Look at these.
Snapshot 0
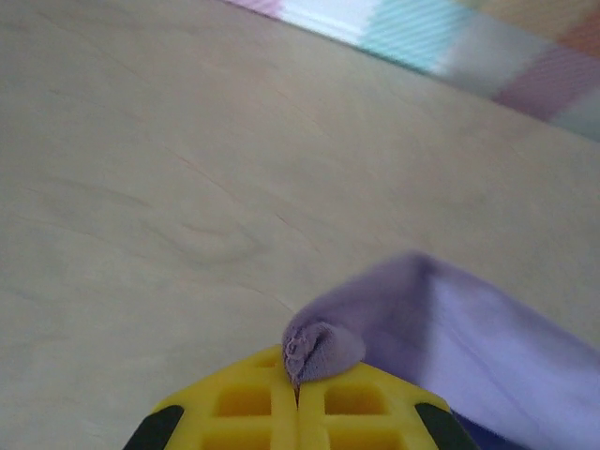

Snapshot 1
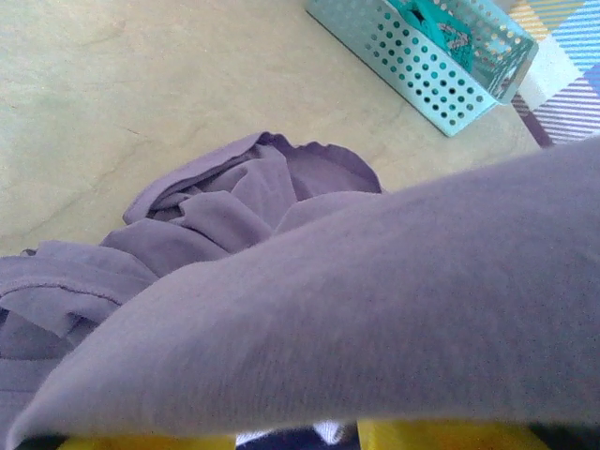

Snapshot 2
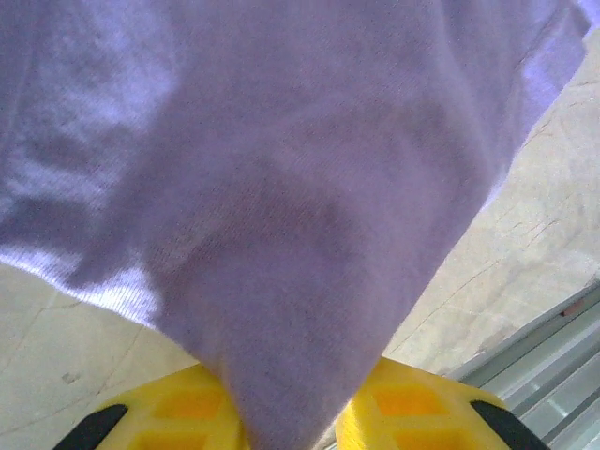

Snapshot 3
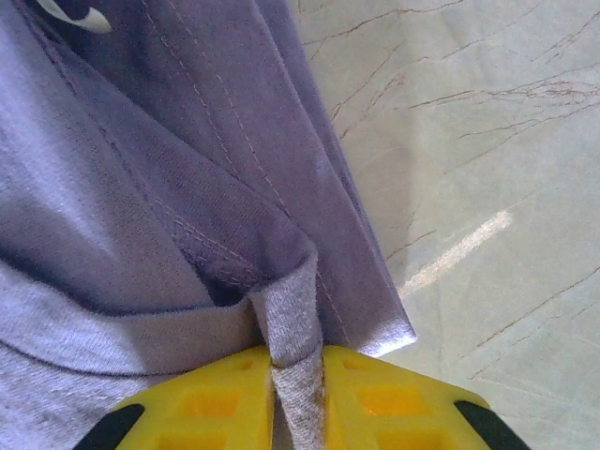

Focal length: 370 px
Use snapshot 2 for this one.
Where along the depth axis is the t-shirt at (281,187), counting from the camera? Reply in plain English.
Around 8.3 cm.
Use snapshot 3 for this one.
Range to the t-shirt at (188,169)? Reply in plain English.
Somewhere near 8.4 cm.
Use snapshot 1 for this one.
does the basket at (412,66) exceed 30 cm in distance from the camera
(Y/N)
Y
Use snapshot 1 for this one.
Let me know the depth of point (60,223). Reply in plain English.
I'd say 27.6 cm.
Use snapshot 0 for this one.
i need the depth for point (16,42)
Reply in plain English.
That's 29.2 cm.
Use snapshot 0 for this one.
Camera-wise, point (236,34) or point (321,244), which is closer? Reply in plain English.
The nearer one is point (321,244).
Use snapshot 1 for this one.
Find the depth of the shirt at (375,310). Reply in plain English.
Estimated at 6.2 cm.
